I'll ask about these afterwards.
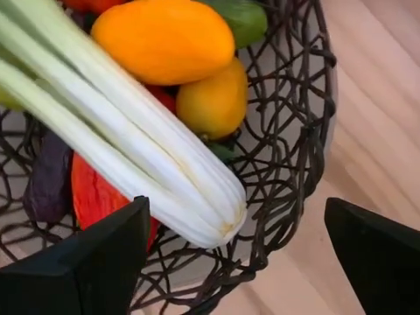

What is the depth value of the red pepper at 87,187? About 0.195 metres.
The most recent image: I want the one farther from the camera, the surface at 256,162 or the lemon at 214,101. The surface at 256,162.
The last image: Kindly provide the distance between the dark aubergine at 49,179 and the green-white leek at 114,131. About 0.085 metres.
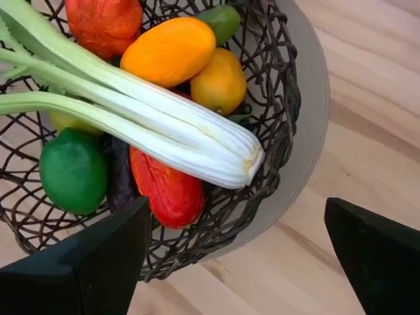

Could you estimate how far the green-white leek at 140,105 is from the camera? About 0.247 metres.
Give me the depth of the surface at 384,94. About 0.287 metres.
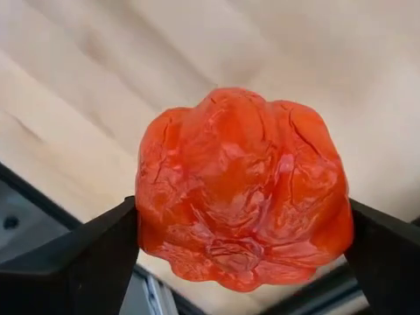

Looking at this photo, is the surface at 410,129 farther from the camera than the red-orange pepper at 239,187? Yes.
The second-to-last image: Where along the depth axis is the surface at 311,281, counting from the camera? About 0.285 metres.
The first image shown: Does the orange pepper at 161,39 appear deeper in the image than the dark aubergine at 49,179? No.
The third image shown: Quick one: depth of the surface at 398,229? About 0.075 metres.
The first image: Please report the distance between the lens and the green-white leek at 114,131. About 0.176 metres.
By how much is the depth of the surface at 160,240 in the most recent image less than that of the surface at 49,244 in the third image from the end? 0.151 metres.
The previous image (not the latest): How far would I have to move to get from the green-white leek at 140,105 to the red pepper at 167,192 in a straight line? About 0.079 metres.
